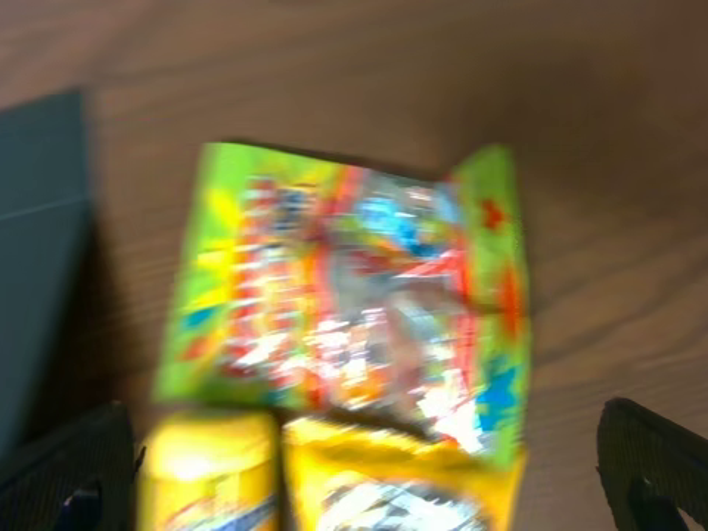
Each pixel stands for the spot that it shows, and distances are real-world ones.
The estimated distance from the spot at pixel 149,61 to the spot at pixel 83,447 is 0.289 m.
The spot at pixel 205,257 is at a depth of 0.268 m.
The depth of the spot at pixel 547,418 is 0.233 m.
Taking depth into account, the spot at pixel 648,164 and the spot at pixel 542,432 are 0.145 m apart.
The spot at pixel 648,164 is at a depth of 0.238 m.
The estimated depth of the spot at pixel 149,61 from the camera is 0.304 m.
